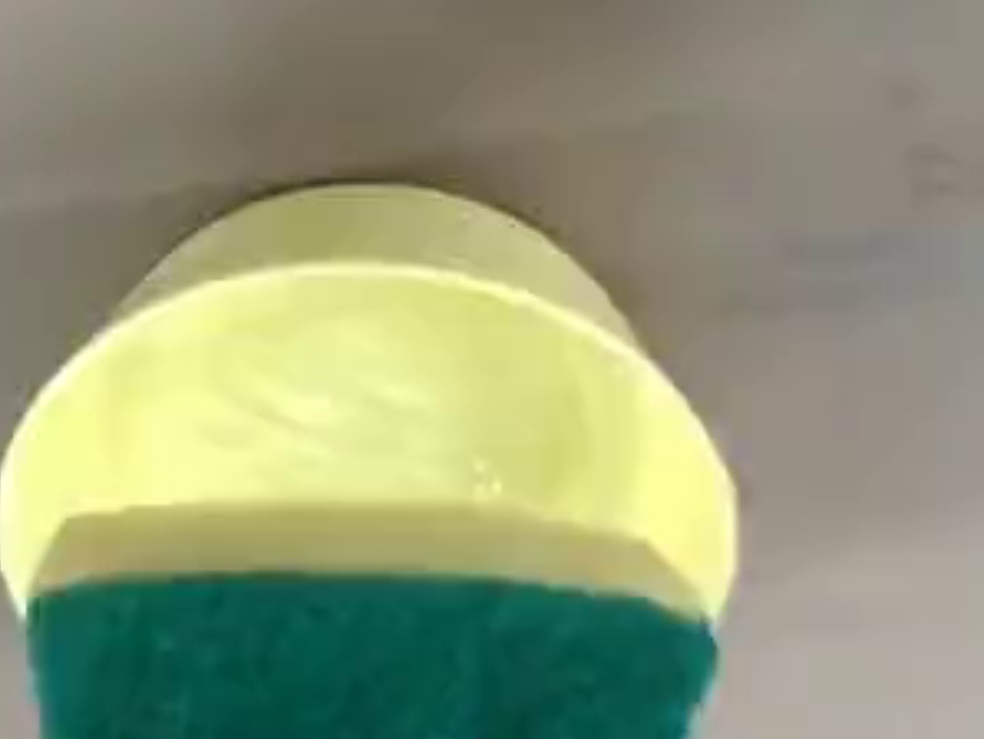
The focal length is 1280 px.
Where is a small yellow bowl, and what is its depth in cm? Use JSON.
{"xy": [364, 374], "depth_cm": 17.9}
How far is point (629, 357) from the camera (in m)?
0.179
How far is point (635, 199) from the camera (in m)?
0.213
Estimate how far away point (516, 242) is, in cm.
19.6
